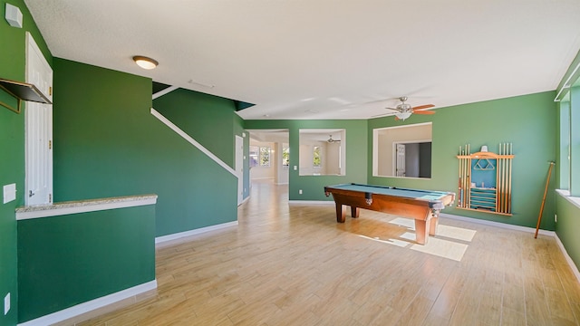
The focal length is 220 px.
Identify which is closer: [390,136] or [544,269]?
[544,269]

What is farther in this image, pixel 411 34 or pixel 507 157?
pixel 507 157

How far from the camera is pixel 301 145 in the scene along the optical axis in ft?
36.3

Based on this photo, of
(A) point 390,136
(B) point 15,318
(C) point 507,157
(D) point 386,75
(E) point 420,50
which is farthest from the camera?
(A) point 390,136

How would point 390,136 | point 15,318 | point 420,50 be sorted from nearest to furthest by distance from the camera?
1. point 15,318
2. point 420,50
3. point 390,136

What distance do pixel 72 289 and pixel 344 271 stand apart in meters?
2.65

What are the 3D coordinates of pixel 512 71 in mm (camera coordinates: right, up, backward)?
(3098, 1281, -3123)

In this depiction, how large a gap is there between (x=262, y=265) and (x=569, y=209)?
4.12 metres

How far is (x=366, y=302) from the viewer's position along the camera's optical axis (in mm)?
2119

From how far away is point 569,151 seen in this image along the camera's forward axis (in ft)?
10.4

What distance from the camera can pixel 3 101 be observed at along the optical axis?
1489 millimetres

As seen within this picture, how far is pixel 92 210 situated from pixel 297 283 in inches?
82.7

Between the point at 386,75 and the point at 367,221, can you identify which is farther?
the point at 367,221

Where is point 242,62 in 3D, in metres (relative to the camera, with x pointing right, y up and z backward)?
(-0.62, 1.31, -2.94)

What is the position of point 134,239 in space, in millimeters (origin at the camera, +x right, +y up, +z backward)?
(-1547, -762, -2232)

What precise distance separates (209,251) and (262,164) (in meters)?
11.1

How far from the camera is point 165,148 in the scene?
3.65 metres

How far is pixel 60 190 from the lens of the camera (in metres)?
2.85

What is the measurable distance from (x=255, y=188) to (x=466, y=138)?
7662 millimetres

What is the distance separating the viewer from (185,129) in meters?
4.74

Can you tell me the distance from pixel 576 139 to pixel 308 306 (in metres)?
4.08

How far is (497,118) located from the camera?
4.48 metres

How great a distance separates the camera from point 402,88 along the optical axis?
150 inches
